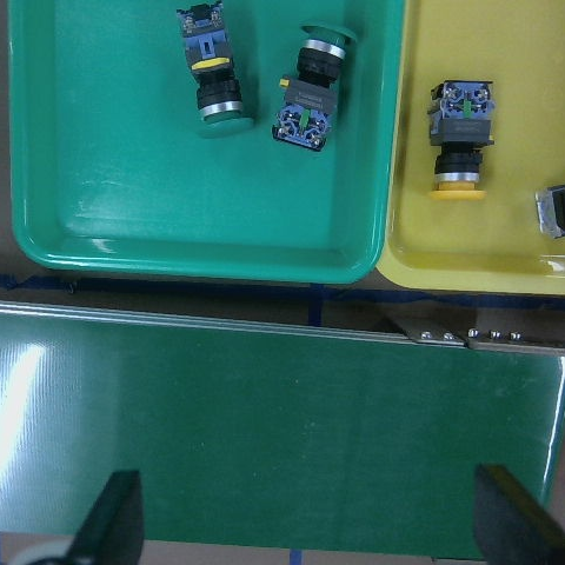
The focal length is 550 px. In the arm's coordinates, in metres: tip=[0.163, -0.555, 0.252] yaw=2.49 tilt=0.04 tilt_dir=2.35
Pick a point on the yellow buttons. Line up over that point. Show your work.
Yellow buttons: at (459, 131)
Spot straight below the gripper: (273, 341)
Offset right in the picture ≈ 0.128 m
Offset up in the picture ≈ 0.130 m
Picture right, in the arm's axes = (cos(yaw), sin(yaw)) = (cos(2.49), sin(2.49)) = (-0.795, 0.606)
Picture up, in the arm's axes = (-sin(yaw), cos(yaw)) = (-0.606, -0.795)
Move = offset right × picture right + offset up × picture up = 0.128 × (-0.795, 0.606) + 0.130 × (-0.606, -0.795) = (-0.181, -0.026) m
Target = tip + move = (0.163, -0.555) + (-0.181, -0.026) = (-0.018, -0.581) m
Distance to move = √((-0.181)² + (-0.026)²) = 0.183 m
Lined up already (within 0.02 m)? 0.183 ≥ 0.02, so no
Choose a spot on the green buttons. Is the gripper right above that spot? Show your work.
Green buttons: at (208, 71)
Spot straight below the gripper: (273, 341)
Offset right in the picture ≈ -0.035 m
Offset up in the picture ≈ 0.168 m
Picture right, in the arm's axes = (cos(yaw), sin(yaw)) = (cos(2.49), sin(2.49)) = (-0.795, 0.606)
Picture up, in the arm's axes = (-sin(yaw), cos(yaw)) = (-0.606, -0.795)
Move = offset right × picture right + offset up × picture up = -0.035 × (-0.795, 0.606) + 0.168 × (-0.606, -0.795) = (-0.074, -0.155) m
Target = tip + move = (0.163, -0.555) + (-0.074, -0.155) = (0.089, -0.710) m
Distance to move = √((-0.074)² + (-0.155)²) = 0.172 m
Lined up (within 0.02 m)? 0.172 ≥ 0.02, so no
